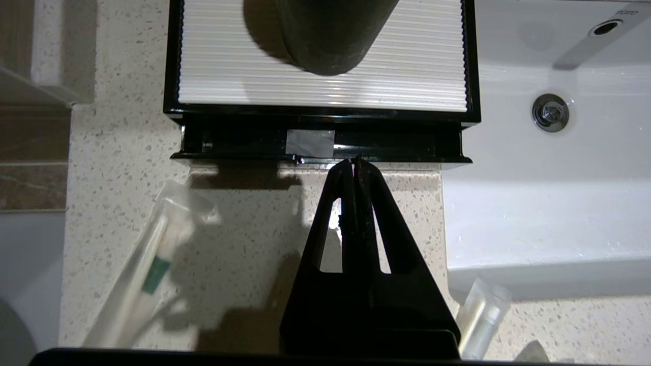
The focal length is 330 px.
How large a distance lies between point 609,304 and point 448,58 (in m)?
0.272

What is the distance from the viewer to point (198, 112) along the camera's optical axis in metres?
0.213

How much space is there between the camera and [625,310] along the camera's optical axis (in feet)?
0.996

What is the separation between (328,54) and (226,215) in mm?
154

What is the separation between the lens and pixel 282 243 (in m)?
0.275

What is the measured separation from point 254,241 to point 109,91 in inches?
6.92

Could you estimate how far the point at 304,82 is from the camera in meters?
0.222

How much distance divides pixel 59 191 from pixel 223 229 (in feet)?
1.306

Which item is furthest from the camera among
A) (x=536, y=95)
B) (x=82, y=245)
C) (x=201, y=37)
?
(x=536, y=95)

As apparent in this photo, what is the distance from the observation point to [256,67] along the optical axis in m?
0.220

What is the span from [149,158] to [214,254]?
0.318 feet

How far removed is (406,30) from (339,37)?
87 millimetres

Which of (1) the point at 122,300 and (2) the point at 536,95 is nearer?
(1) the point at 122,300

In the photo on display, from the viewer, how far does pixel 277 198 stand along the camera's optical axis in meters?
0.279

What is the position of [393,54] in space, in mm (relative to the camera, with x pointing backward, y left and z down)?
(-231, -47, -94)

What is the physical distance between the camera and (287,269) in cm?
27.3

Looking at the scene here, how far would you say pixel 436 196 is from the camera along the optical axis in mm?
294

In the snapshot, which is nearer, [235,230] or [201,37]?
[201,37]

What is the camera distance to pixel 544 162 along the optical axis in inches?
18.30

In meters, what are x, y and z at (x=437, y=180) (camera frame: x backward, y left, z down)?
(-0.295, -0.098, -0.007)

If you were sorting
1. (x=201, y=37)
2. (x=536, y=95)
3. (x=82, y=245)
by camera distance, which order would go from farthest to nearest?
(x=536, y=95) > (x=82, y=245) > (x=201, y=37)

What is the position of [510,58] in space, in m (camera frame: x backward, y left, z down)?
(-0.441, -0.246, -0.174)
